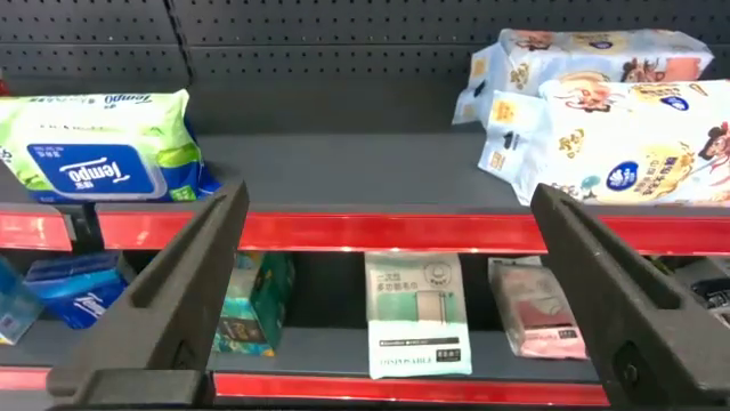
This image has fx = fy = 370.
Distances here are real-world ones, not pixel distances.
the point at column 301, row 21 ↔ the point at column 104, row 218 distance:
0.37 meters
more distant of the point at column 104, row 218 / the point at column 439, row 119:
the point at column 439, row 119
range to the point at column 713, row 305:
0.67 meters
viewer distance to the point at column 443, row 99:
0.53 meters
